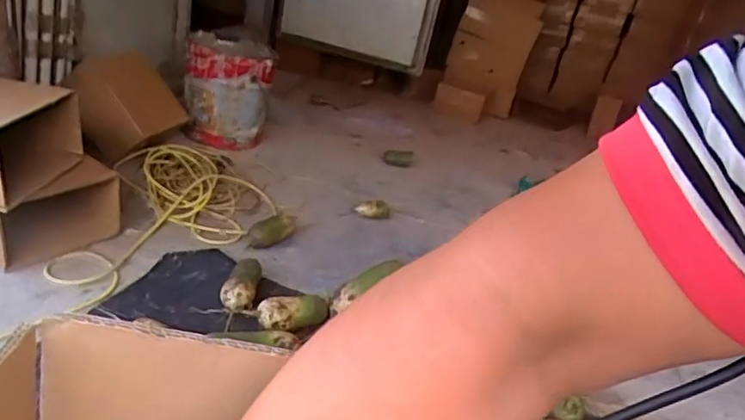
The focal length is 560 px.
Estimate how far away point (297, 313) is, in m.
1.024
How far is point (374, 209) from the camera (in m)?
1.443
